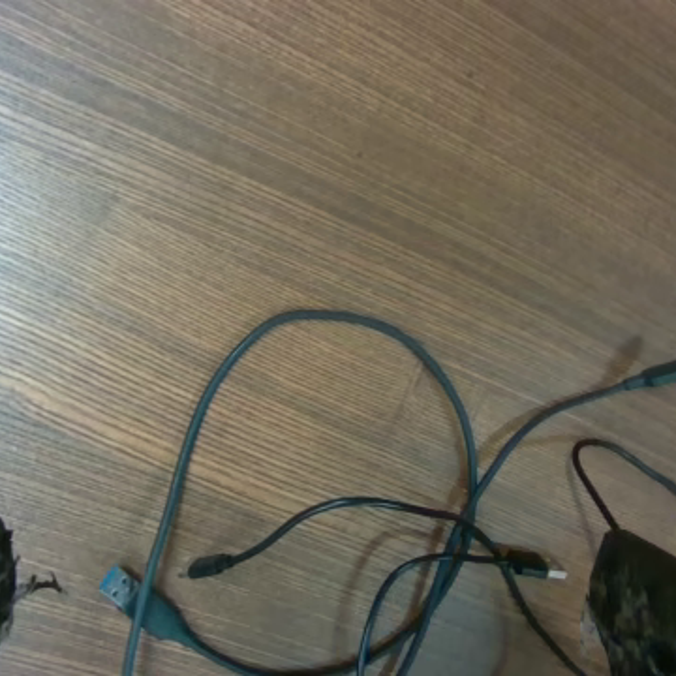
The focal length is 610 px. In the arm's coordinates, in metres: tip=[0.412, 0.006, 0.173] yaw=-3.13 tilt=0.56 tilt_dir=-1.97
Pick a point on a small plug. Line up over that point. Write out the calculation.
Small plug: at (667, 374)
Going straight down, the gripper lands at: (208, 436)
Error right in the picture ≈ 0.251 m
Error up in the picture ≈ 0.030 m
Picture right, in the arm's axes = (cos(yaw), sin(yaw)) = (cos(-3.13), sin(-3.13)) = (-1.000, -0.012)
Picture up, in the arm's axes = (-sin(yaw), cos(yaw)) = (0.012, -1.000)
Move = error right × picture right + error up × picture up = 0.251 × (-1.000, -0.012) + 0.030 × (0.012, -1.000) = (-0.251, -0.033) m
New position = tip + move = (0.412, 0.006) + (-0.251, -0.033) = (0.161, -0.027) m
Distance to move = √((-0.251)² + (-0.033)²) = 0.253 m
Lined up before the move (within 0.02 m)? 0.253 ≥ 0.02, so no
